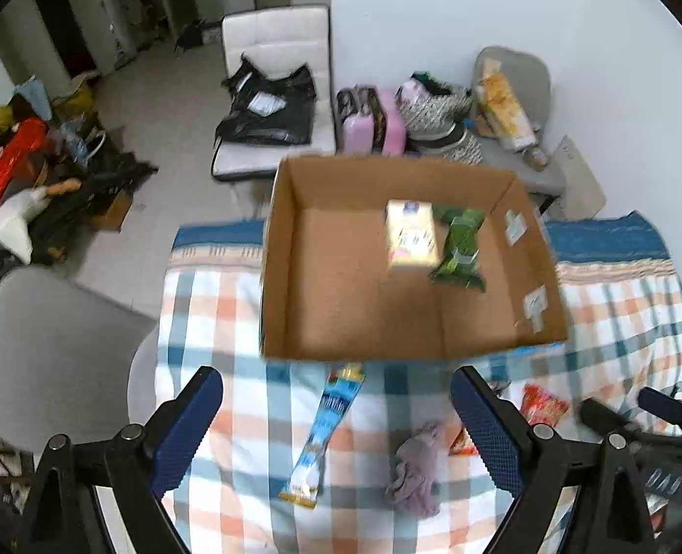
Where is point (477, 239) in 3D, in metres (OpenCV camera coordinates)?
(0.220, -0.061, 0.447)

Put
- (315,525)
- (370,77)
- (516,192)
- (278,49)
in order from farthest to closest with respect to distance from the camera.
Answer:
(370,77) > (278,49) > (516,192) > (315,525)

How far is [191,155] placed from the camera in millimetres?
1575

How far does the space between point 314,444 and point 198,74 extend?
3005 mm

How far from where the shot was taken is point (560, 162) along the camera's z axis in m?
0.984

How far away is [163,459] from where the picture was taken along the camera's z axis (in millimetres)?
59

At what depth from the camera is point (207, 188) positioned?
4.784 ft

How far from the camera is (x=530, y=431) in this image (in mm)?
65

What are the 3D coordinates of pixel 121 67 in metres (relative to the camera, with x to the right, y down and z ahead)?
(-2.901, -2.830, 2.434)

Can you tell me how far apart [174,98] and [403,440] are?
108.43 inches

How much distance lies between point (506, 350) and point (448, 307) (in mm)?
108

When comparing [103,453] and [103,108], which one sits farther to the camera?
[103,108]

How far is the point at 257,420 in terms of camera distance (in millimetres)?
330

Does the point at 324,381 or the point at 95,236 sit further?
the point at 95,236

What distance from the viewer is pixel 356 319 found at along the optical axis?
0.389 metres

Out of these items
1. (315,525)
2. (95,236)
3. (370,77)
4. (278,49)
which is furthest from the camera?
(95,236)

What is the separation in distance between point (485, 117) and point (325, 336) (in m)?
1.165

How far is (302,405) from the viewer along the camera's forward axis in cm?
34.2

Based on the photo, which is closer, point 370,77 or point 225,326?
point 225,326

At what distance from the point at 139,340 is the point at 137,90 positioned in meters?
2.876

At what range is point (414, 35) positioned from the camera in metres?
0.849

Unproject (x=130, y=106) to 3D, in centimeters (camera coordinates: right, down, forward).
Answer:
(-190.7, -157.5, 190.9)

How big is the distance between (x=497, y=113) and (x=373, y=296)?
1021mm
